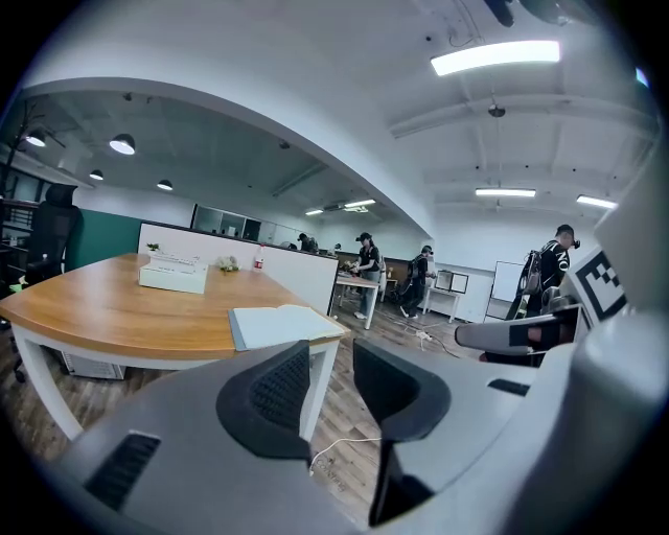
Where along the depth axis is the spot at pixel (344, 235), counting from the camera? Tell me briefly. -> Estimated at 5.73 m.
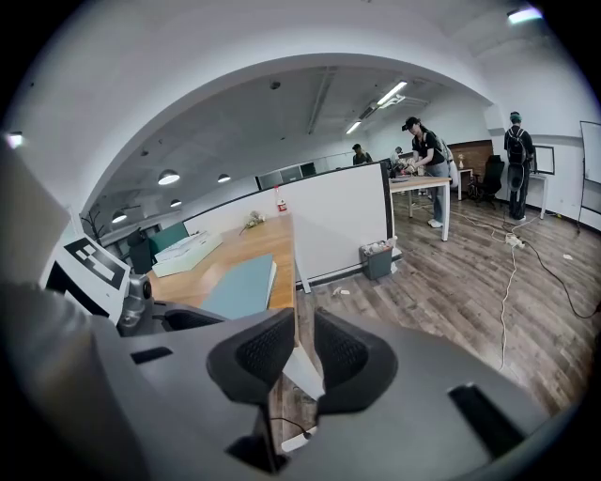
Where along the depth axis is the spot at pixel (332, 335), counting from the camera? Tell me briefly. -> Estimated at 0.08 m.
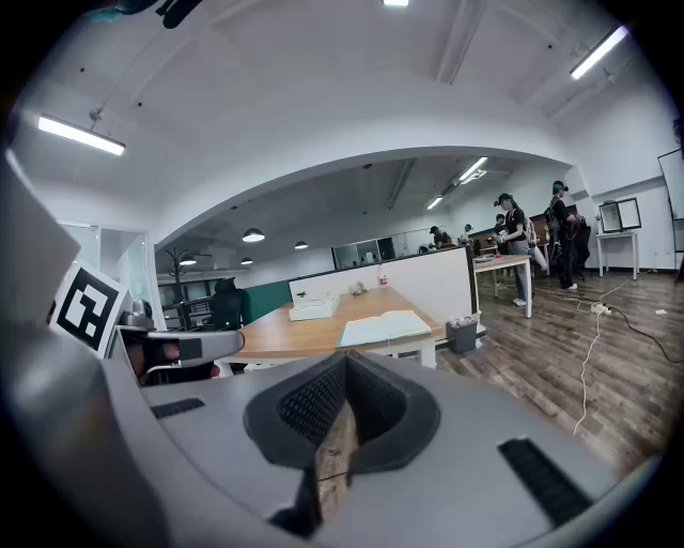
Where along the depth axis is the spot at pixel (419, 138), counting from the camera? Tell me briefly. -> Estimated at 1.41 m.
